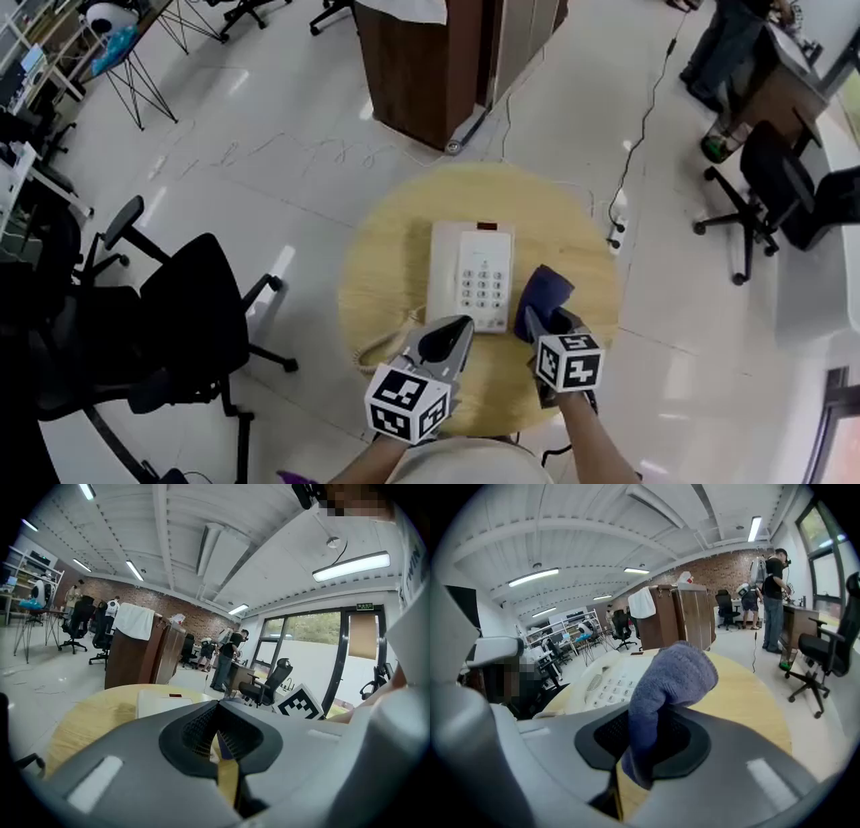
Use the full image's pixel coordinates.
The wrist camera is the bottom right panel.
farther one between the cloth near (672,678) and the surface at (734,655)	the surface at (734,655)
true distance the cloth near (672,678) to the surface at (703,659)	38 millimetres
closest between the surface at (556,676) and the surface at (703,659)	the surface at (703,659)
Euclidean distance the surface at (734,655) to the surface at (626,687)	1793 millimetres
